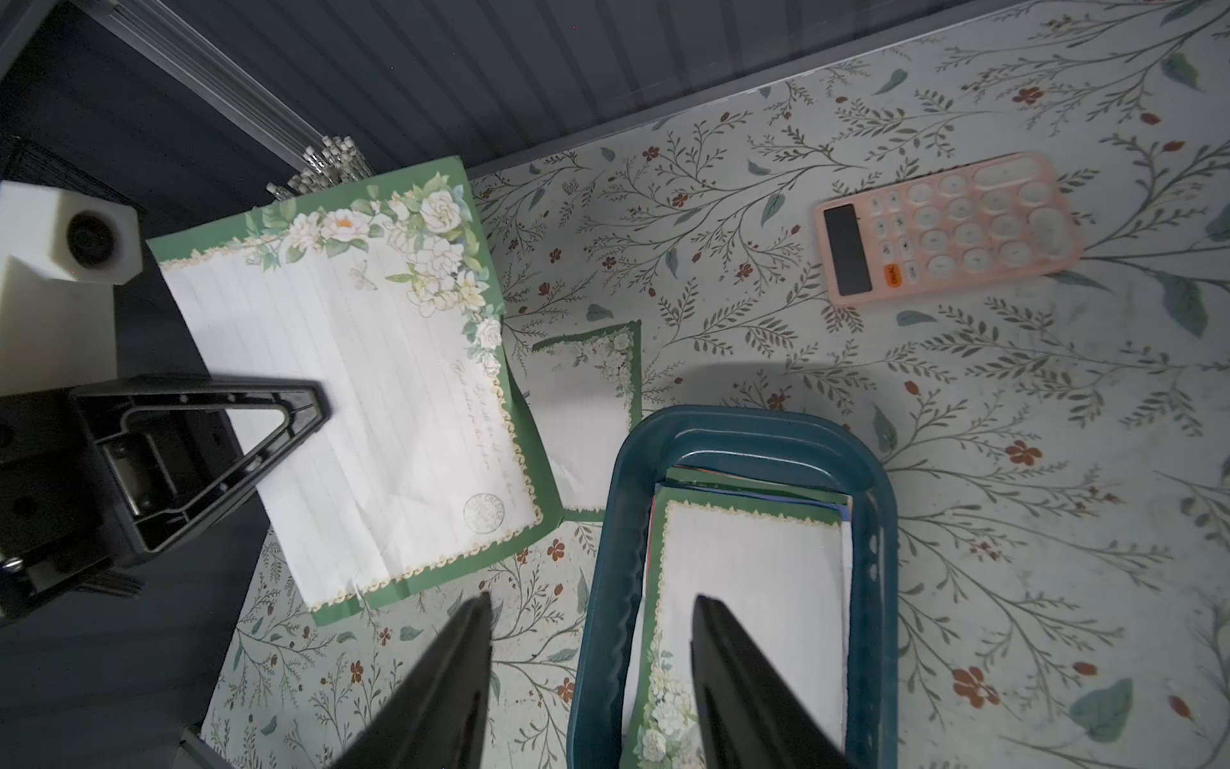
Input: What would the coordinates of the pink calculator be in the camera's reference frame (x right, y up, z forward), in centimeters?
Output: [25.8, 9.7, 29.5]
